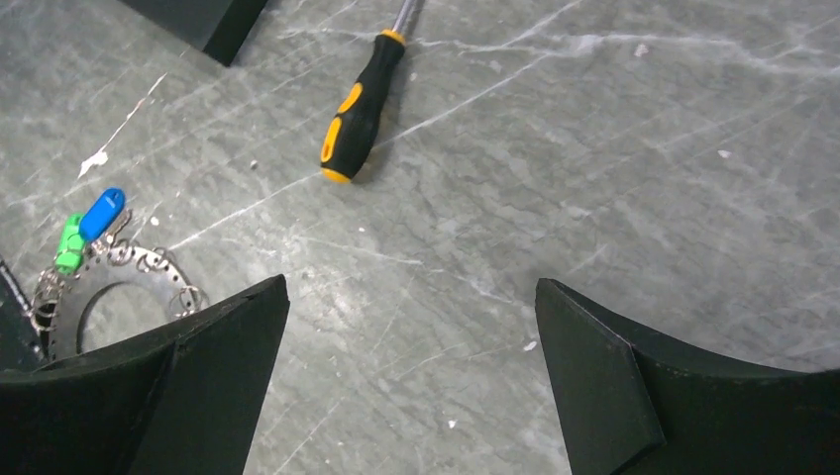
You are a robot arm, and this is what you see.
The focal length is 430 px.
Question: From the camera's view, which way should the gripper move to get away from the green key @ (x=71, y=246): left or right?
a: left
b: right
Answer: b

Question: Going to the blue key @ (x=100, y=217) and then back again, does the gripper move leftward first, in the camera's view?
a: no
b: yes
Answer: b

